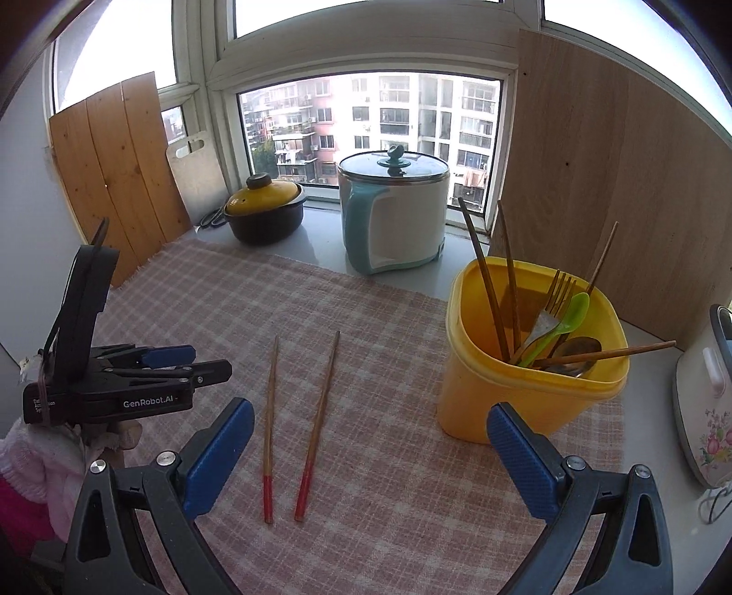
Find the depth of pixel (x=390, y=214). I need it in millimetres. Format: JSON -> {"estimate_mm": 350}
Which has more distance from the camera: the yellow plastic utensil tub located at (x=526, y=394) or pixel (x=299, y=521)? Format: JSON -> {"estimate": "pixel (x=299, y=521)"}
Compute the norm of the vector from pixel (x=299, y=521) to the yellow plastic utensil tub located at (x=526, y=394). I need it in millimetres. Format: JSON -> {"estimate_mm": 210}
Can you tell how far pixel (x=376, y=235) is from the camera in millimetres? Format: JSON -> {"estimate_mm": 368}
